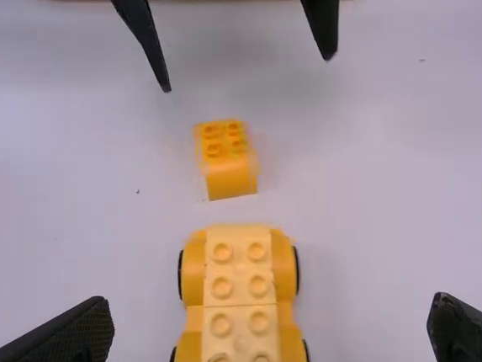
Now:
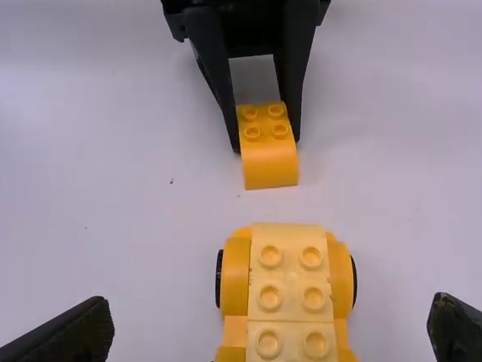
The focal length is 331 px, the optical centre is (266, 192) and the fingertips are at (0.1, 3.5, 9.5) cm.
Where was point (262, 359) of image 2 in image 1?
[215, 338]
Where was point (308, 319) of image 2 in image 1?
[253, 302]
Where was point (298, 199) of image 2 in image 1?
[256, 204]
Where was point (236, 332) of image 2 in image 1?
[196, 319]
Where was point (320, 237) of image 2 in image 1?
[264, 234]
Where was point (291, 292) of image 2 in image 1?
[239, 281]
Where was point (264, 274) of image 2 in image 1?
[217, 267]
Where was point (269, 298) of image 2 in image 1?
[221, 287]
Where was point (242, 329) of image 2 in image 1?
[200, 316]
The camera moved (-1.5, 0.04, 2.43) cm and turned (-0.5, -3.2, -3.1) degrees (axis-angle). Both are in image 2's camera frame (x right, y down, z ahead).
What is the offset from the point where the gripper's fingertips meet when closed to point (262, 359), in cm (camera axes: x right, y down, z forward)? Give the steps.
In image 1: (215, 338)
Lens distortion: small
Corrected for the turn = (215, 338) rotated by (0.5, 3.2, 3.1) degrees = (226, 331)
Disparity in x = 226 − 262 = -36 px
Pixels from centre = 226 − 266 = -40 px
Depth = (focal length × move right − pixels from centre × move ahead) / disparity = (331 × (-1.5) − (-40) × 2.43) / (-36) = (-496.5 − (-97.2)) / (-36) = -399.3 / (-36) = 11.1 cm
Right of the camera = (x − centre x) × depth / focal length = (262 − 266) × 11.1 / 331 = -0.1 cm
Down from the camera = (y − centre y) × depth / focal length = (359 − 192) × 11.1 / 331 = 5.6 cm
From the fingertips = (right, down, depth) − fingertips = (-0.1, 5.6, 11.1) − (0.1, 3.5, 9.5) = (-0.2, 2.1, 1.6) cm
Would the fingertips close on that exact spot? no
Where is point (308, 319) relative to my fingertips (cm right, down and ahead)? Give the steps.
In image 1: (253, 302)
Lens distortion: small
Corrected for the turn = (253, 302) rotated by (0.5, 3.2, 3.1) degrees = (266, 298)
Disparity in x = 266 − 308 = -42 px
Pixels from centre = 266 − 266 = 0 px
Depth = (focal length × move right − pixels from centre × move ahead) / disparity = (331 × (-1.5) − 0 × 2.43) / (-42) = (-496.5 − 0) / (-42) = -496.5 / (-42) = 11.8 cm
Right of the camera = (x − centre x) × depth / focal length = (308 − 266) × 11.8 / 331 = 1.5 cm
Down from the camera = (y − centre y) × depth / focal length = (319 − 192) × 11.8 / 331 = 4.5 cm
From the fingertips = (right, down, depth) − fingertips = (1.5, 4.5, 11.8) − (0.1, 3.5, 9.5) = (1.4, 1.0, 2.3) cm
Would the fingertips close on that exact spot? no
